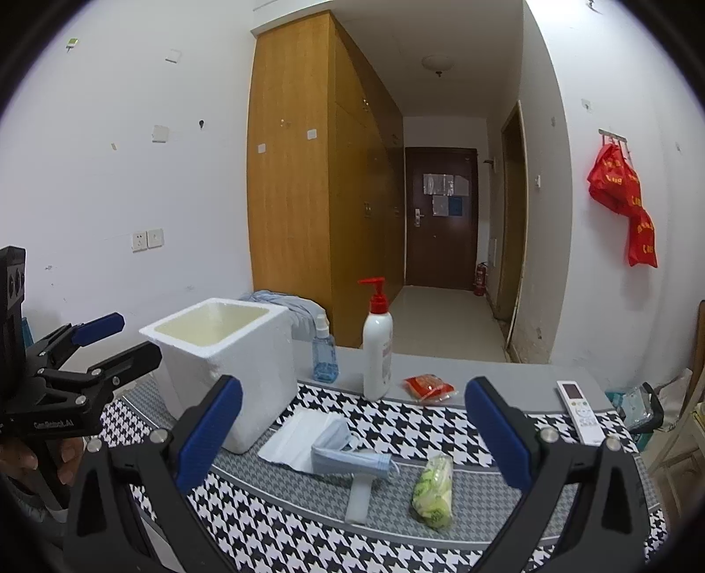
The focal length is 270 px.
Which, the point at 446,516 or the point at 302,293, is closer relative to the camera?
the point at 446,516

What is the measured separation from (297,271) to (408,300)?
1974mm

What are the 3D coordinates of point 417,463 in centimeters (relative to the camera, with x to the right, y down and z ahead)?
(8.3, 20.9, 29.5)

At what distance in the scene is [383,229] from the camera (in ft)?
8.541

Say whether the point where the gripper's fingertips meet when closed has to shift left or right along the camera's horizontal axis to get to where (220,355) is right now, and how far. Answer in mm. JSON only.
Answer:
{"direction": "left", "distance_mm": 146}

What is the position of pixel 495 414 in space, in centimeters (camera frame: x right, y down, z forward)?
(5.0, 4.0, 7.9)

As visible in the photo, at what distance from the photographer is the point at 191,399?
0.963 feet

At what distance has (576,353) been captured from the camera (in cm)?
104.4

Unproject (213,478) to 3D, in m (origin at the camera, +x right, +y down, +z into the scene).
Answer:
(-0.178, 0.228, 0.256)

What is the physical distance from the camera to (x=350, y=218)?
5.751 ft

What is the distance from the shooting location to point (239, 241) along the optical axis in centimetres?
158.0

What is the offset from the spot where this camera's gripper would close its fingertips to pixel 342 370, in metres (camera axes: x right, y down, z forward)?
(-0.021, 0.101, 0.392)

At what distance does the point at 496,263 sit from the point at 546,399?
2811 millimetres

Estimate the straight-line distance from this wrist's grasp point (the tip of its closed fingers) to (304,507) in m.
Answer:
0.228

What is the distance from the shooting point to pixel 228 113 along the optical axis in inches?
48.59

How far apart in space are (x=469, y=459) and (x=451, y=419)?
84mm

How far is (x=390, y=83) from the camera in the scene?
87.06 inches

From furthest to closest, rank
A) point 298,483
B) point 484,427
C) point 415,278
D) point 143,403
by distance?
point 415,278
point 143,403
point 298,483
point 484,427

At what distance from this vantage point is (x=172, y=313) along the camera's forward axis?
3.761 feet

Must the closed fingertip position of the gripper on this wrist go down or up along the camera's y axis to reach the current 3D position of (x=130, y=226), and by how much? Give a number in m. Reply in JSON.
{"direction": "up", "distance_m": 0.362}

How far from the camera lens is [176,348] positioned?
0.268m

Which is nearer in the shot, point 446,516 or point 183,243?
point 446,516

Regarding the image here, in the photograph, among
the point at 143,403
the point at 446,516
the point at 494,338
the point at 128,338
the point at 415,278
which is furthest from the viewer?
the point at 415,278

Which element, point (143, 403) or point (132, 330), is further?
point (132, 330)

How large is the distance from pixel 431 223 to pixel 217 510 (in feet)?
12.613

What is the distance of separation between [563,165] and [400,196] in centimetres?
258.4

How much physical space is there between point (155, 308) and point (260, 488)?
116.6cm
